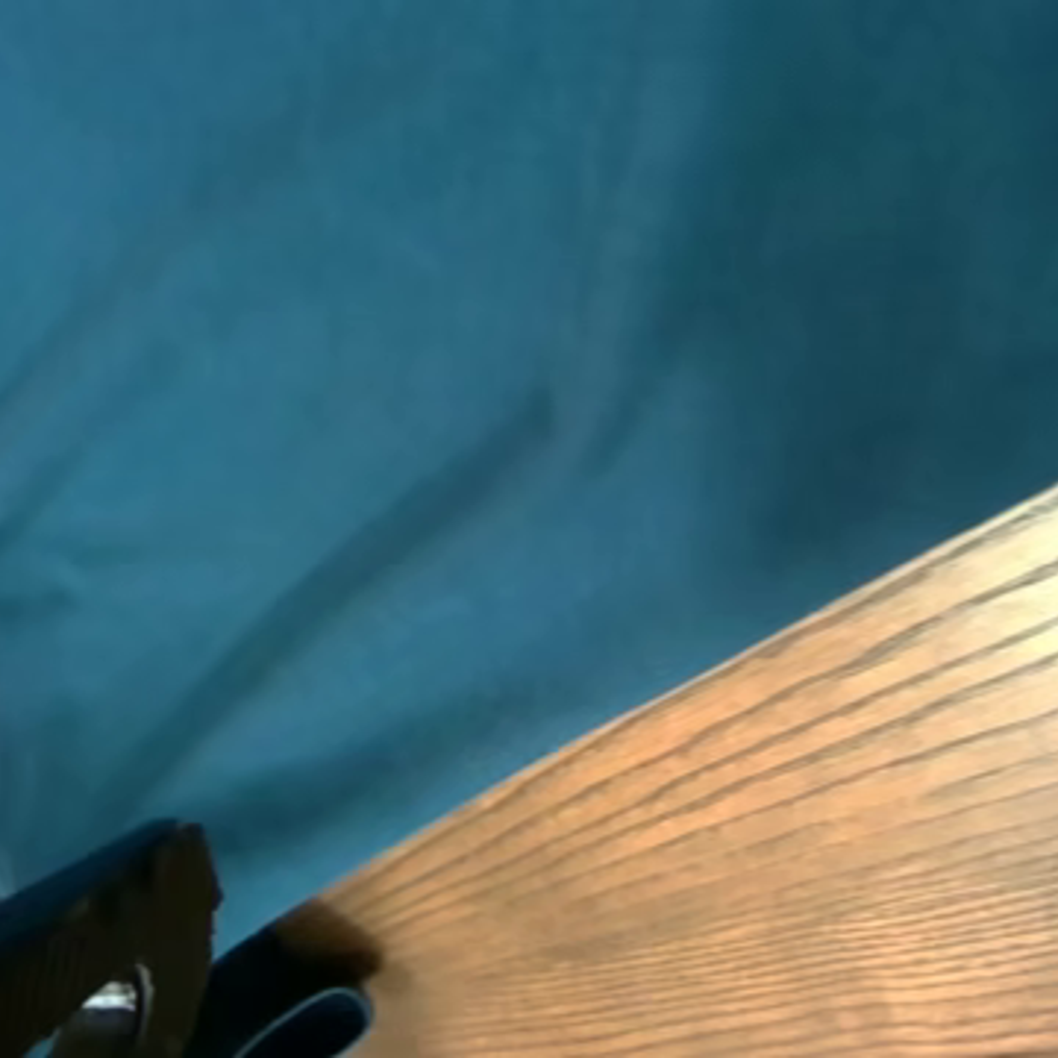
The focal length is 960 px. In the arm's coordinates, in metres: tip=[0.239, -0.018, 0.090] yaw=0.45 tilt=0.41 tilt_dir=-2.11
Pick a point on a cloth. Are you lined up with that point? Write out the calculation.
Cloth: pixel (354, 362)
Spot straight below the gripper: (838, 403)
Gap right in the image: about -0.105 m
Gap up in the image: about -0.011 m (measured parallel to the ground, though from here the point appears above the landing spot)
Image right, in the arm's axes = (cos(yaw), sin(yaw)) = (cos(0.45), sin(0.45)) = (0.900, 0.435)
Image up, in the arm's axes = (-sin(yaw), cos(yaw)) = (-0.435, 0.900)
Move = gap right * image right + gap up * image up = -0.105 * (0.900, 0.435) + (-0.011) * (-0.435, 0.900) = (-0.090, -0.056) m
Goal = tip + move = (0.239, -0.018) + (-0.090, -0.056) = (0.149, -0.074) m
Distance to move = sqrt((-0.090)^2 + (-0.056)^2) = 0.106 m
Lined up (within 0.02 m)? 0.106 >= 0.02, so no
